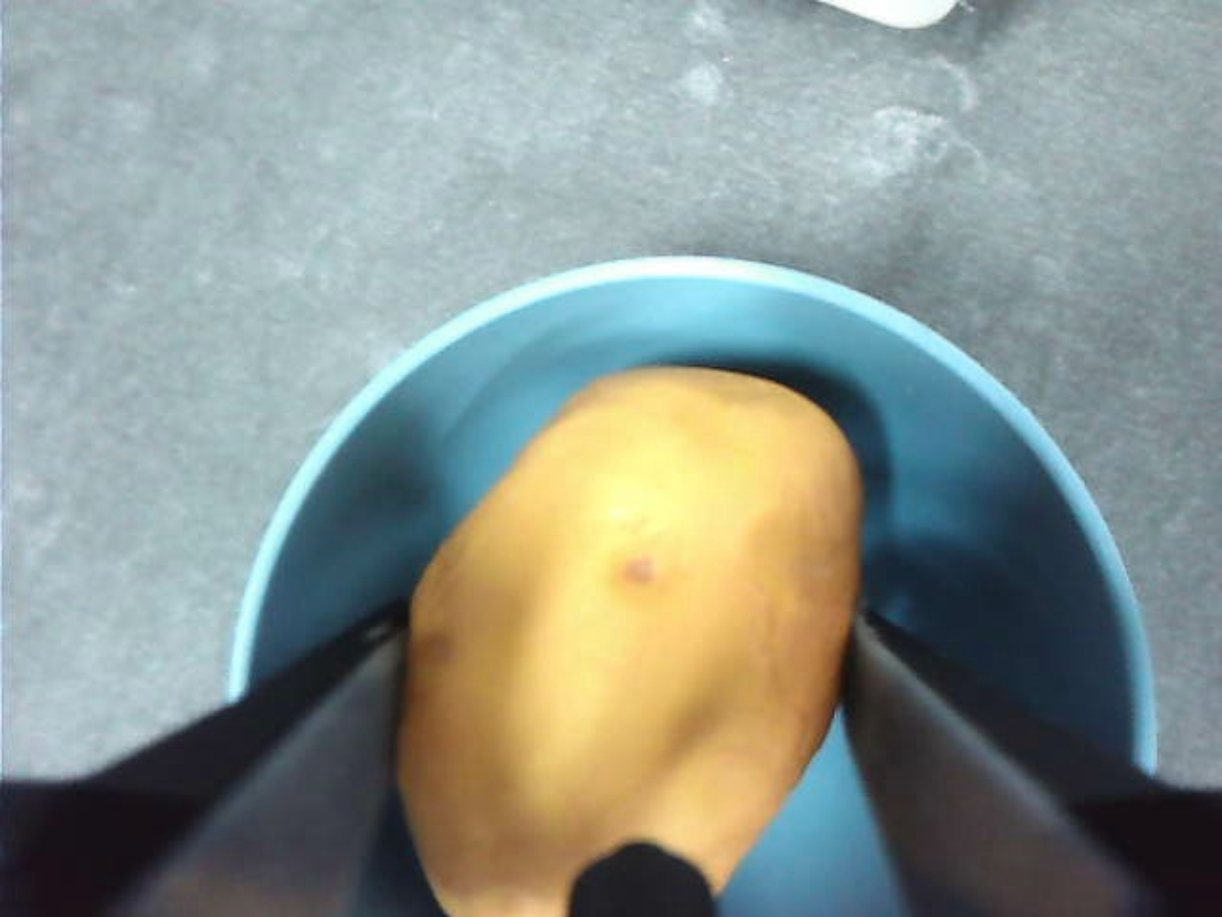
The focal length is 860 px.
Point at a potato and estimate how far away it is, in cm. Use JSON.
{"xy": [631, 621], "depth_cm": 9.8}
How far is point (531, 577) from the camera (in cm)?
10.2
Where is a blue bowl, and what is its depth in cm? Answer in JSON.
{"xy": [990, 553], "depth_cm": 13.4}
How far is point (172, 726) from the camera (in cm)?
17.8
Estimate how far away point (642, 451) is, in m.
0.108
